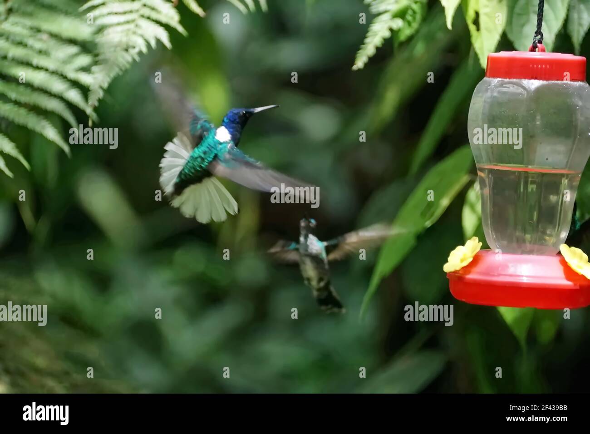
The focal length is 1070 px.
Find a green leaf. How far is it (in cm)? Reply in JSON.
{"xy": [420, 213], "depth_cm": 112.4}
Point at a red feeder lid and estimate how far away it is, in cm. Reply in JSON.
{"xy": [536, 66], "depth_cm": 85.1}
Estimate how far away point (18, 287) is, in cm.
143.8
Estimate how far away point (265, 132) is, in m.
1.474
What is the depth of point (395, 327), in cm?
141.4
